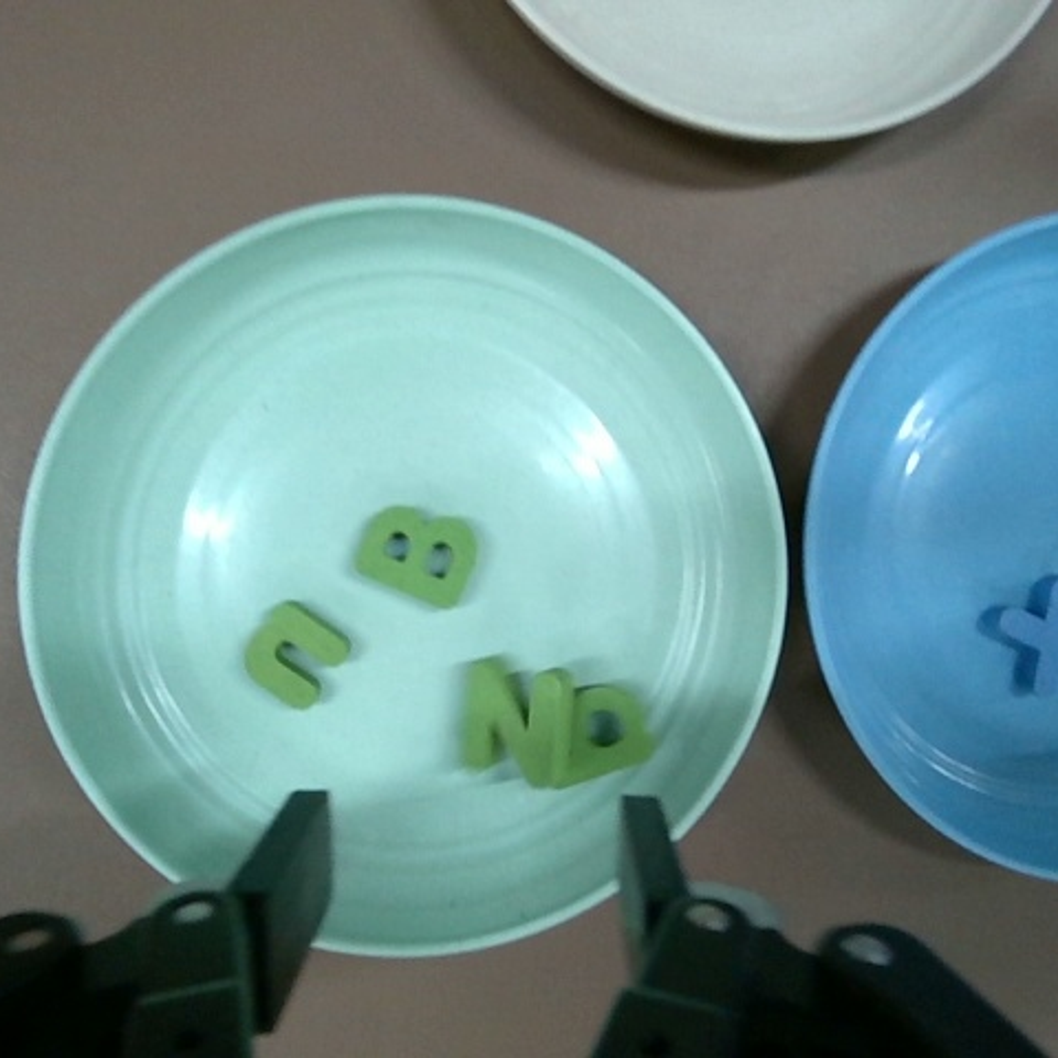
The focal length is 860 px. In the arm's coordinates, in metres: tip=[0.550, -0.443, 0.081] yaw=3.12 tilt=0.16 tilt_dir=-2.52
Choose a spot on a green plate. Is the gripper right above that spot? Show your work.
Green plate: pixel (148, 441)
Where the gripper would land: (455, 758)
Offset right in the picture: about -0.080 m
Offset up in the picture: about 0.090 m
Picture right, in the arm's axes = (cos(yaw), sin(yaw)) = (cos(3.12), sin(3.12)) = (-1.000, 0.022)
Picture up, in the arm's axes = (-sin(yaw), cos(yaw)) = (-0.022, -1.000)
Move = offset right * picture right + offset up * picture up = -0.080 * (-1.000, 0.022) + 0.090 * (-0.022, -1.000) = (0.078, -0.092) m
New position = tip + move = (0.550, -0.443) + (0.078, -0.092) = (0.628, -0.535) m
Length of the move = sqrt(0.078^2 + (-0.092)^2) = 0.121 m
Lined up (within 0.02 m)? 0.121 >= 0.02, so no
